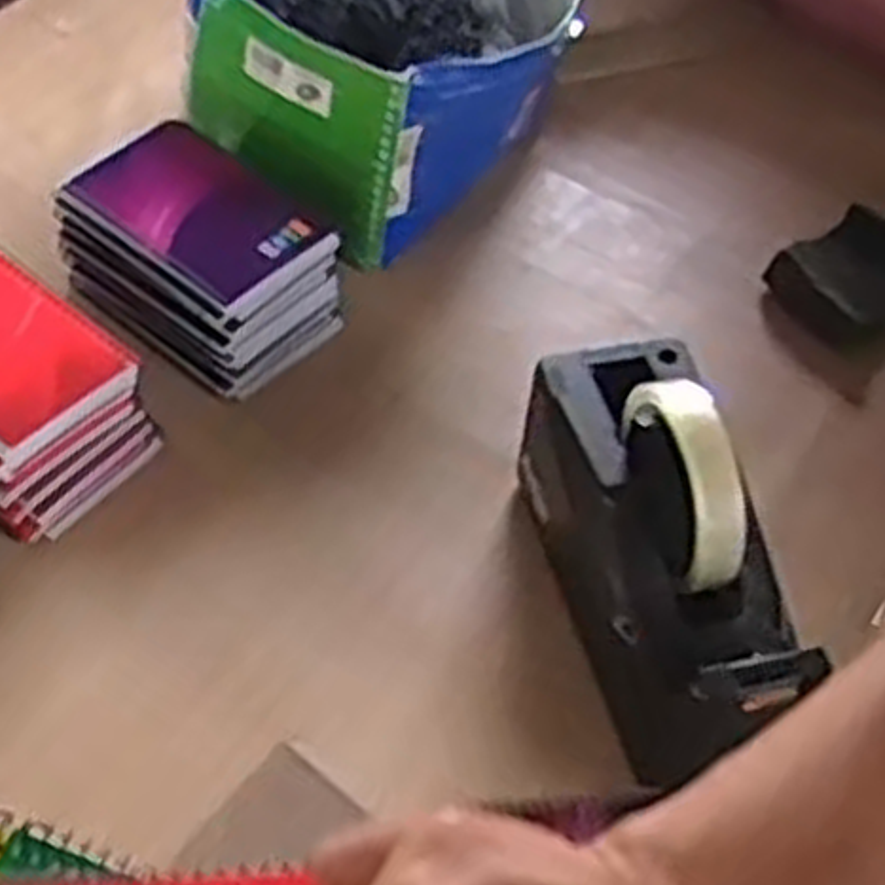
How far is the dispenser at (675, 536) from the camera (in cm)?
65.9
